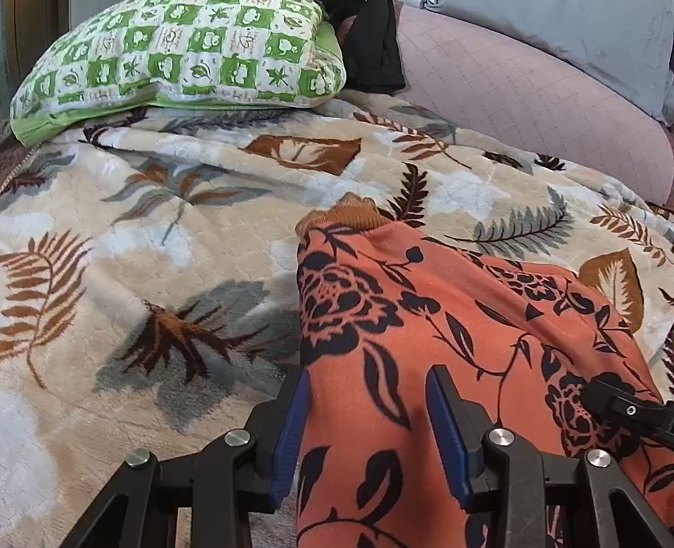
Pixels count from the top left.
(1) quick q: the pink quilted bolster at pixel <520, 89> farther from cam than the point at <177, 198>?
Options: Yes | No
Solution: Yes
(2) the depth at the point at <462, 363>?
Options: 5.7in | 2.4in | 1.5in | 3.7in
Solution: 5.7in
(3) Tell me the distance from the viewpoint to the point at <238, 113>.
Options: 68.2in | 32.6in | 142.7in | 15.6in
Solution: 15.6in
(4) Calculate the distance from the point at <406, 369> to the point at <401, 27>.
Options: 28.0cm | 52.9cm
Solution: 52.9cm
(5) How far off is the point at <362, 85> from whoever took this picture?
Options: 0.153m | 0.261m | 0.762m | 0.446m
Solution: 0.446m
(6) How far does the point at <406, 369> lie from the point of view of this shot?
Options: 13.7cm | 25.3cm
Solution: 13.7cm
